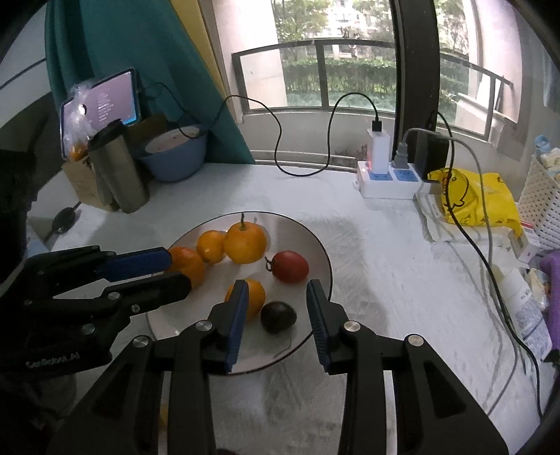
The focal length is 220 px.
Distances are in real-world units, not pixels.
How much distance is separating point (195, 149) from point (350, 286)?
35.8 cm

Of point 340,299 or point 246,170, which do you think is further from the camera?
point 246,170

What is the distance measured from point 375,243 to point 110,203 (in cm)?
47.4

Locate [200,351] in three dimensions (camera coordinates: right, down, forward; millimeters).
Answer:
(-27, 42, 63)

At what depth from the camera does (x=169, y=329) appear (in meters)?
0.164

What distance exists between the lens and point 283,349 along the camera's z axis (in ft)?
0.480

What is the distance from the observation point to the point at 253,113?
70.09 inches

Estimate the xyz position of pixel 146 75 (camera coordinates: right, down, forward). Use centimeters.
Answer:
(-33.1, -38.5, 36.0)

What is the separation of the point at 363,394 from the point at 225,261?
0.203 meters

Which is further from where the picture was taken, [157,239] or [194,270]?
[157,239]

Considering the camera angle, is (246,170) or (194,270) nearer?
(194,270)

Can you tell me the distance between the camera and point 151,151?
0.372 metres

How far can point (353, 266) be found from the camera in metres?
0.209

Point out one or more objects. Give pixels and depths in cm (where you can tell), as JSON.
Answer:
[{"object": "dark purple fruit", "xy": [278, 317], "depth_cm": 15.7}, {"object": "yellow bag", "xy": [473, 196]}, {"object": "round white plate", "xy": [326, 259], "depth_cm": 18.7}, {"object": "red tomato", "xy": [289, 266], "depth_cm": 19.0}, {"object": "stemmed orange", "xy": [245, 243], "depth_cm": 20.8}, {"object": "blue bowl", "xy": [175, 154], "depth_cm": 34.8}]

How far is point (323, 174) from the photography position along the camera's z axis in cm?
35.2

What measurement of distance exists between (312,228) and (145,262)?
18.7 cm

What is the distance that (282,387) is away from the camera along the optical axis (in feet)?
0.439

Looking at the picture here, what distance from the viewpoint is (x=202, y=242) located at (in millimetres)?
218
